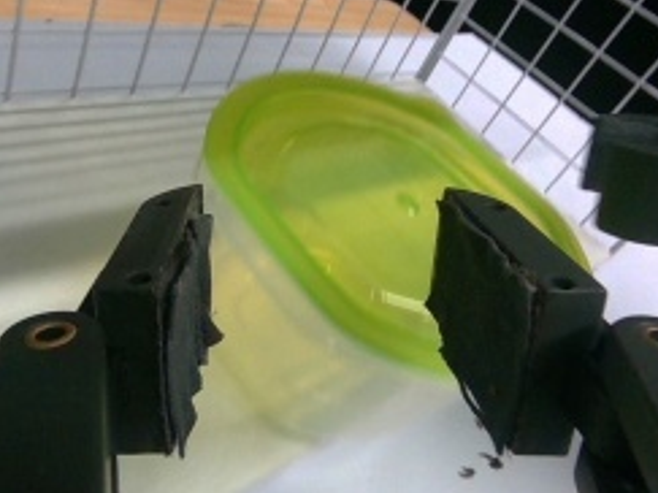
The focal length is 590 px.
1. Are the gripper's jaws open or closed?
They are open.
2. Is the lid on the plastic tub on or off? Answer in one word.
On
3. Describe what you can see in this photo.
A clear plastic container with a green lid sits tilted in view between the two black jaws of a gripper. The surface beneath it is white, and a metal wire grid runs along the back and right side. A strip of light wood-coloured surface shows beyond the wire at the top.
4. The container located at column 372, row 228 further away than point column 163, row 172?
No
